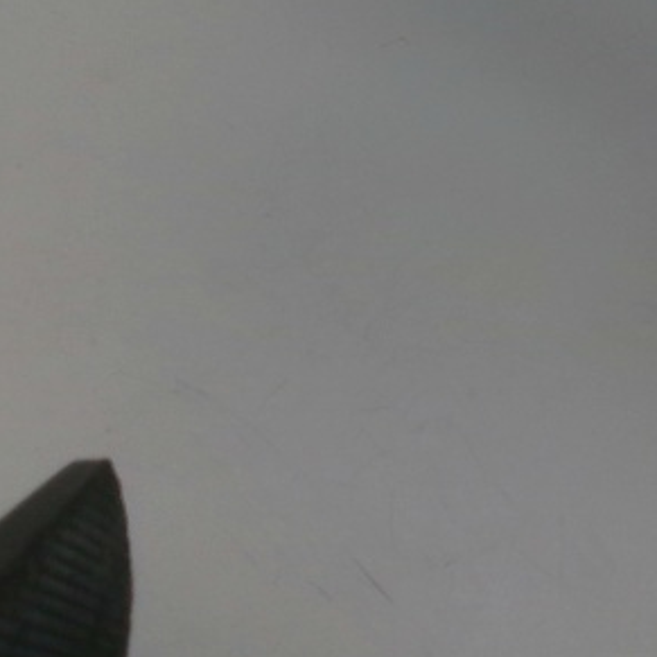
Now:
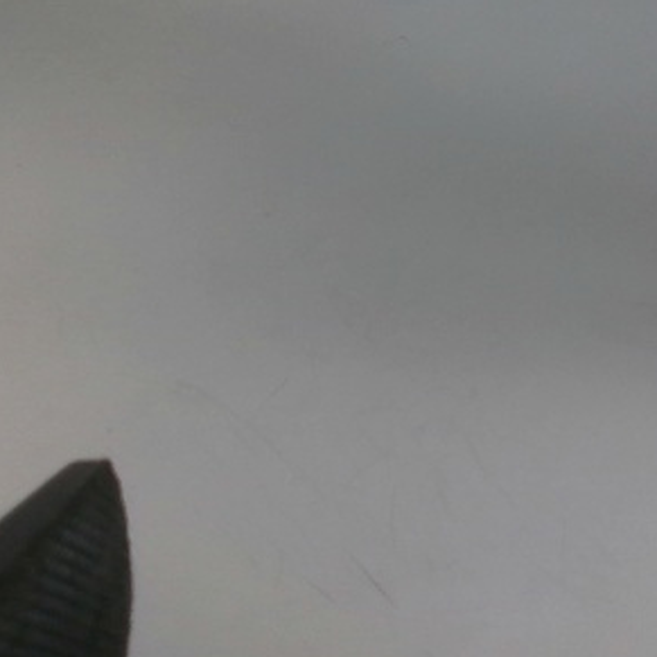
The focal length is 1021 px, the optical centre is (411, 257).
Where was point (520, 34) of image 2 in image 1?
[519, 35]
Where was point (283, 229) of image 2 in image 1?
[282, 229]
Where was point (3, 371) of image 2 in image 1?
[3, 370]
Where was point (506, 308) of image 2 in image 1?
[505, 307]
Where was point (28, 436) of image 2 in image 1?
[28, 436]
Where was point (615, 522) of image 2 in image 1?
[613, 521]
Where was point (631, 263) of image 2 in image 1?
[629, 262]
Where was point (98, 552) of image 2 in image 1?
on the gripper
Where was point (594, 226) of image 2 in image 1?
[593, 226]
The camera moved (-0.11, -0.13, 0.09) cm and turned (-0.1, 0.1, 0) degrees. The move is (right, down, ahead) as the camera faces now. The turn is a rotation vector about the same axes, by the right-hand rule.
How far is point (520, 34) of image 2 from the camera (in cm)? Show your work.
Match in image 1: (519, 35)
Lens distortion: small
With the camera's turn undone = (519, 35) rotated by (0.1, -0.1, 0) degrees = (517, 33)
Shift in x = 517 - 520 = -3 px, too small to triangulate
Depth by eye ≈ 57.8 cm
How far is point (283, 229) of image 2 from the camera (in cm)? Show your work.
Match in image 1: (282, 229)
Lens distortion: small
With the camera's turn undone = (282, 229) rotated by (0.1, -0.1, 0) degrees = (280, 227)
Shift in x = 280 - 283 = -3 px, too small to triangulate
Depth by eye ≈ 49.0 cm
